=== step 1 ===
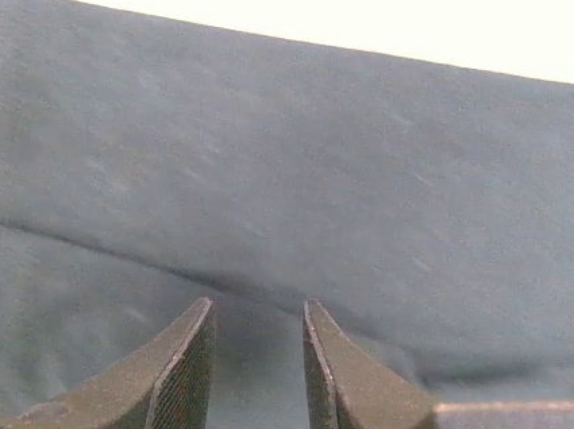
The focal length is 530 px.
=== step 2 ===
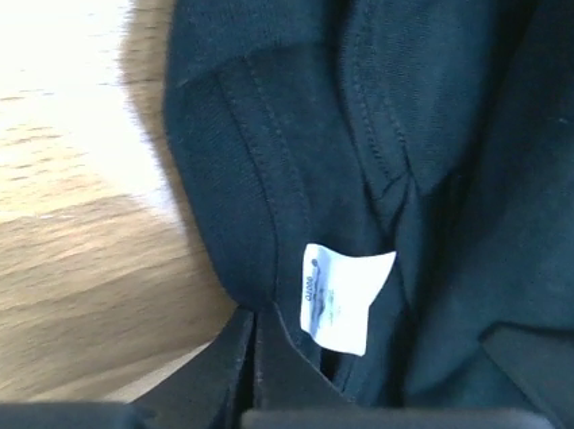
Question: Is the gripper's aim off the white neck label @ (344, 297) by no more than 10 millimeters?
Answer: no

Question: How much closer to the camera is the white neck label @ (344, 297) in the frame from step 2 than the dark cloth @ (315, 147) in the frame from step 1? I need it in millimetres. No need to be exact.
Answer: 29 millimeters

